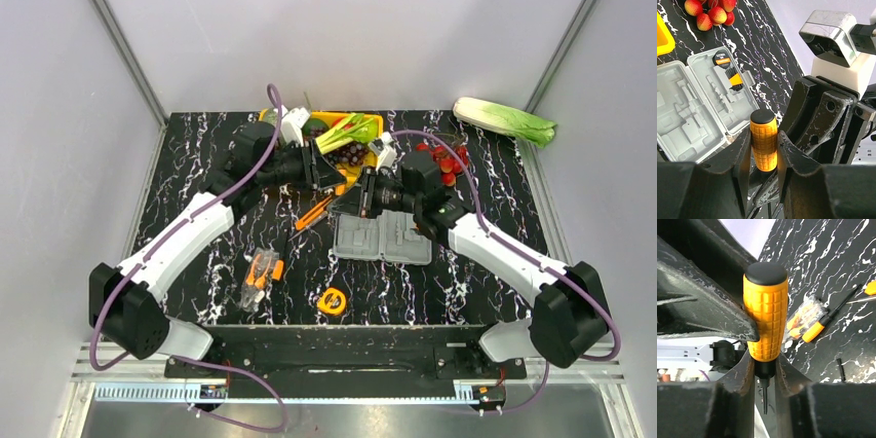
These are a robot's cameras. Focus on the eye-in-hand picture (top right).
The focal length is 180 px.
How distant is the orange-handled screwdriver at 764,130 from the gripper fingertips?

~2.1cm

